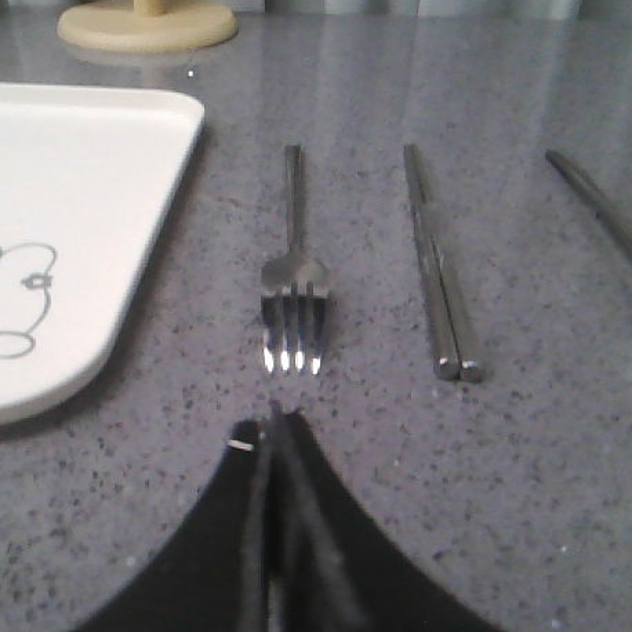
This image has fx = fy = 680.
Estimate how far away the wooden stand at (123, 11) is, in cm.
57.3
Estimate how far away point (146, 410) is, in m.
0.20
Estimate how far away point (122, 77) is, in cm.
47.6
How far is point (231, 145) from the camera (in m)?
0.38
